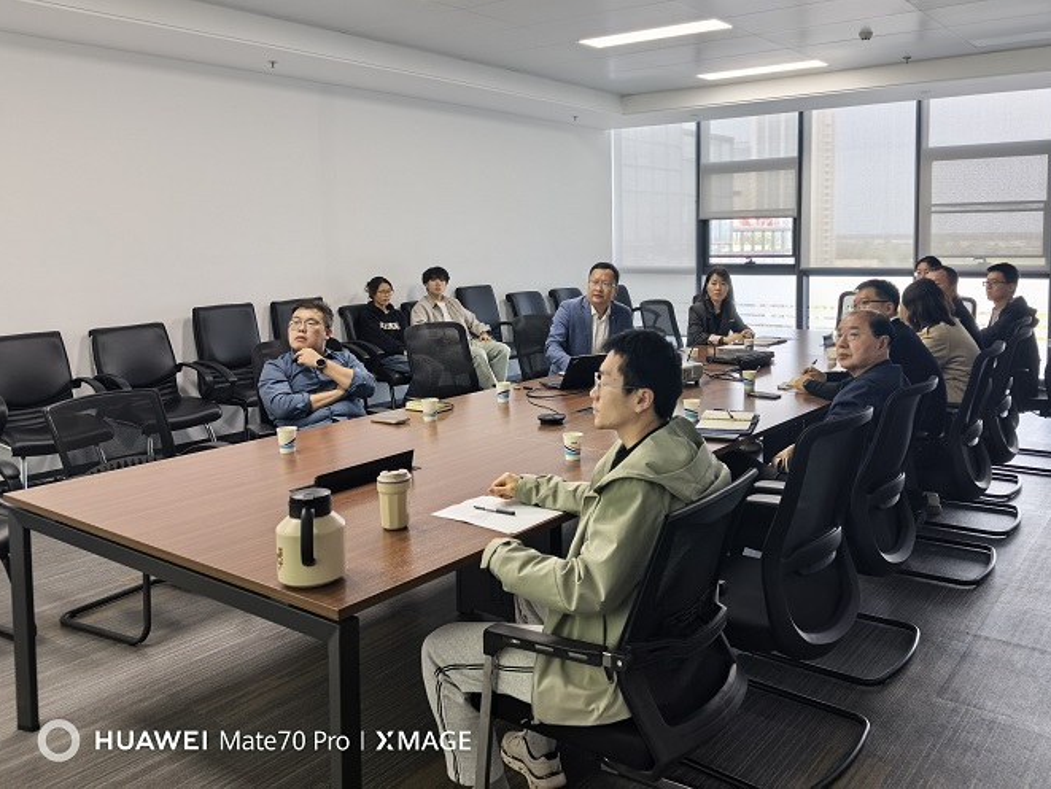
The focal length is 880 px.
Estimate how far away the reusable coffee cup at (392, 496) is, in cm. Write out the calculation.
Edges: (394, 470), (394, 531)
Actual size ≈ 16.5 cm
Size in the image = 531 - 470 = 61 px
Distance from the camera = focal length · actual size / size in the image = 880 · 16.5 / 61 = 238.0 cm
